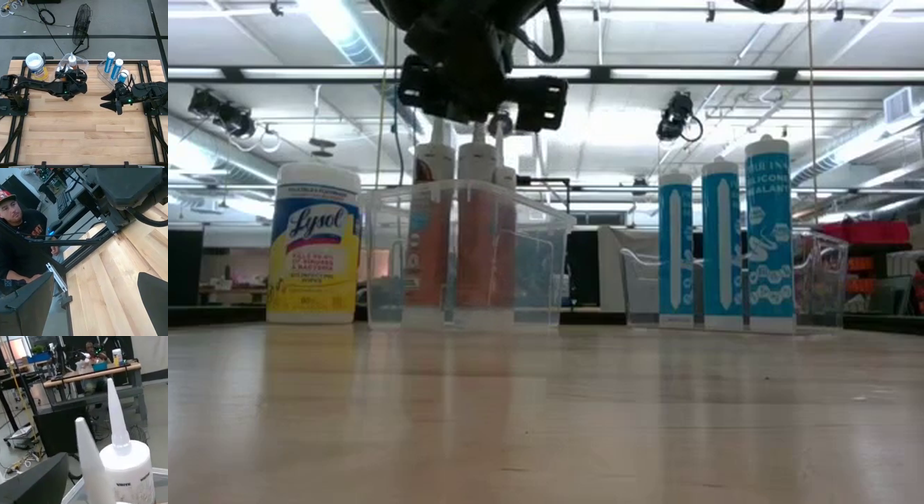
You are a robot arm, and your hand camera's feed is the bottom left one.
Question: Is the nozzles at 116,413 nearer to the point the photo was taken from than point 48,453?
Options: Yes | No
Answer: Yes

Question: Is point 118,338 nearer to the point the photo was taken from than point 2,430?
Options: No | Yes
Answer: Yes

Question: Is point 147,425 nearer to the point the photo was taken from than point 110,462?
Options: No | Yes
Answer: No

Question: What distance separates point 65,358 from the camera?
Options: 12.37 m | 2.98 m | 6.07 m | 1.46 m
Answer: 2.98 m

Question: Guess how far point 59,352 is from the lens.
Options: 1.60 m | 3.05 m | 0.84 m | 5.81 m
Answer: 3.05 m

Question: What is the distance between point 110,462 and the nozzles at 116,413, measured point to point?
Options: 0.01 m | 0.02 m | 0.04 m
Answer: 0.04 m

